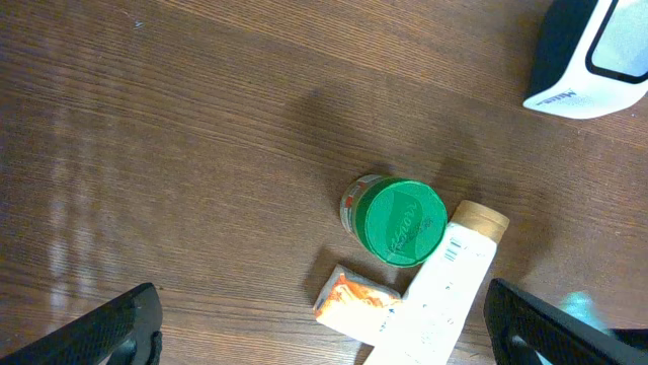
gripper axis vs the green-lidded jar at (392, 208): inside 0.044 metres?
no
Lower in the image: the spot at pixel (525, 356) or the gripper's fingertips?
the spot at pixel (525, 356)
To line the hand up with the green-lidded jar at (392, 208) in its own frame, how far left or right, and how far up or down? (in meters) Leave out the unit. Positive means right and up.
[0.050, -0.051]
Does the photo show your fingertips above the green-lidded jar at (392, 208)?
no
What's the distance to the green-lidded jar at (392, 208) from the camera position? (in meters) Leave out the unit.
0.241
